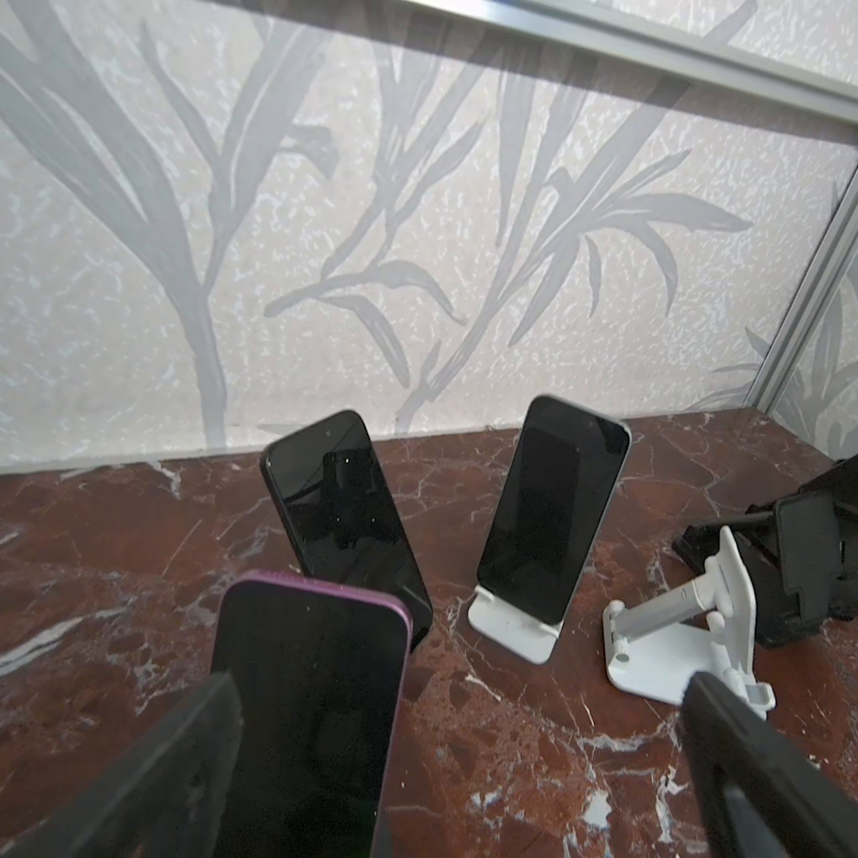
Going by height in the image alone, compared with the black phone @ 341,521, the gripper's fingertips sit lower.
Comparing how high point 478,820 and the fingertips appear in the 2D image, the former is lower.
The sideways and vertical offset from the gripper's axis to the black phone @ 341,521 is 68 mm to the left and 83 mm down.
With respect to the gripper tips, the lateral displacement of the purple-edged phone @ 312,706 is 54 mm to the left.
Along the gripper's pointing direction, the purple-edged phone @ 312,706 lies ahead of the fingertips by 51 mm.
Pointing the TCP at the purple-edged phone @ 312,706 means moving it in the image down.
